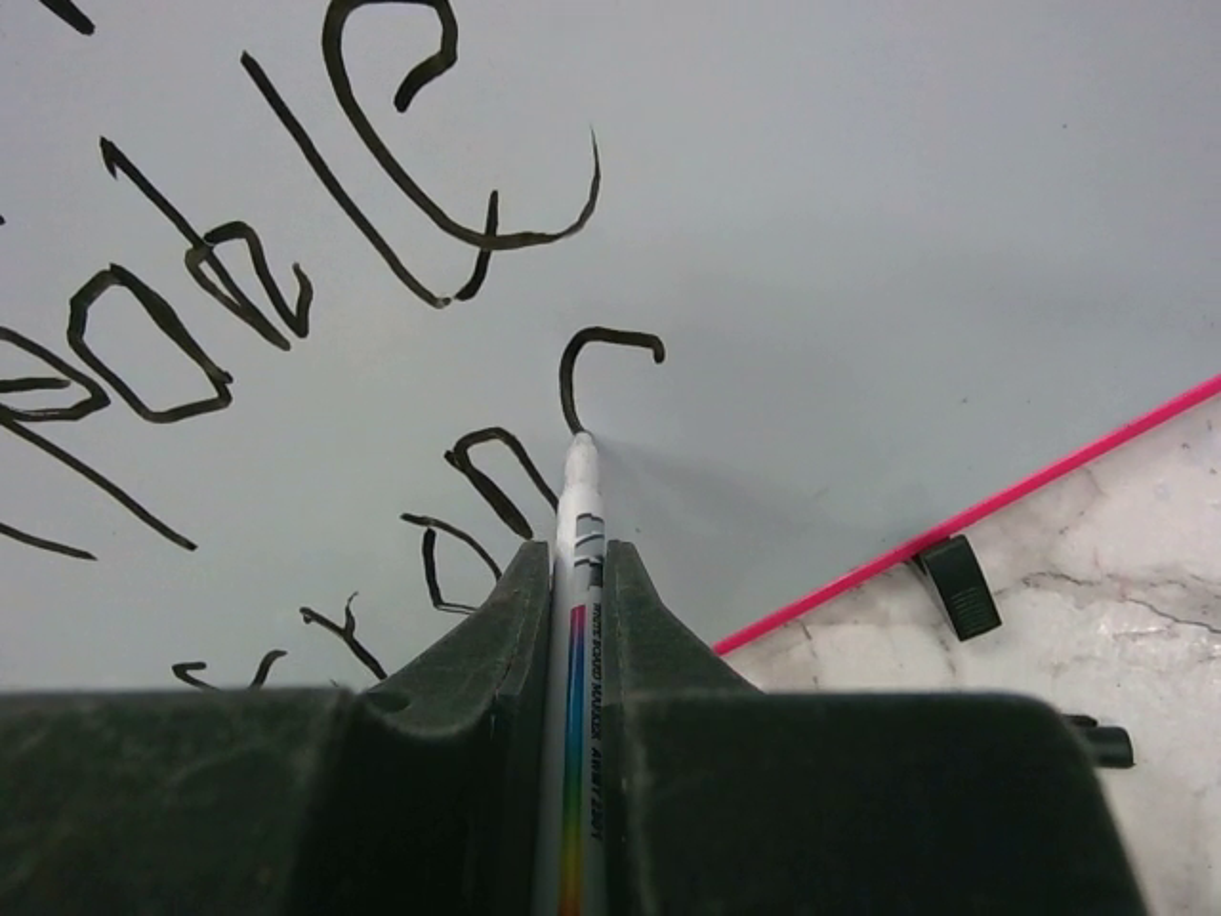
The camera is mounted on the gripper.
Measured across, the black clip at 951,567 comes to 1.3 centimeters.
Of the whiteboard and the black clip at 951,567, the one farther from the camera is the black clip.
